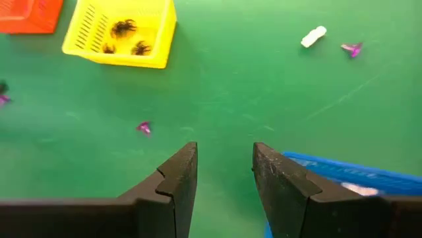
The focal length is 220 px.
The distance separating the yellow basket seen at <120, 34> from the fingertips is 0.338 metres.
